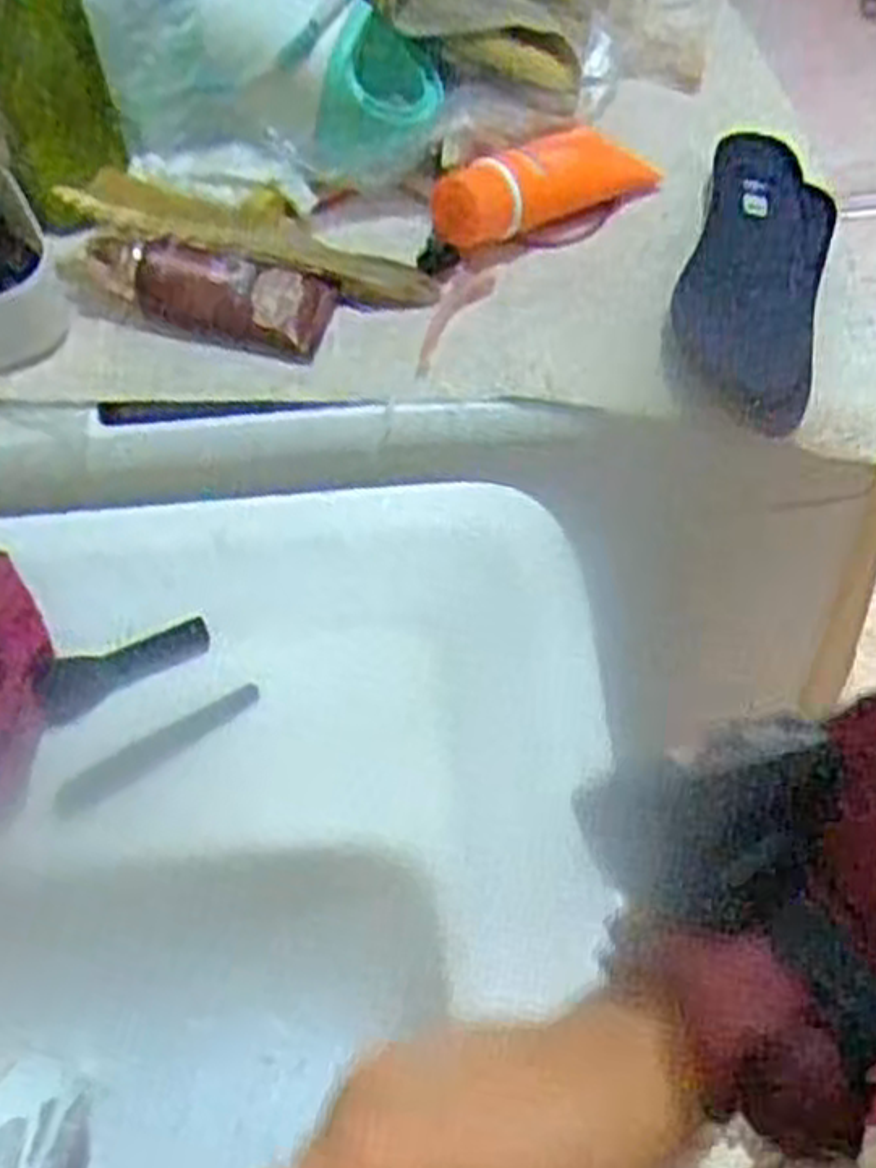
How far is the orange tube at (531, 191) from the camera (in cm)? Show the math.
Edges: (433, 233), (647, 160)
Actual size ≈ 12.1 cm
Size in the image = √((647 − 433)² + (233 − 160)²) = 226 px
Focal length ≈ 1220 px
Distance from the camera = focal length × actual size ÷ size in the image = 1220 × 12.1 ÷ 226 = 65.3 cm
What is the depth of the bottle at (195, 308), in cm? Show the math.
Edges: (83, 265), (329, 325)
Actual size ≈ 12.4 cm
Size in the image = √((329 − 83)² + (325 − 265)²) = 253 px
Distance from the camera = focal length × actual size ÷ size in the image = 1220 × 12.4 ÷ 253 = 59.8 cm
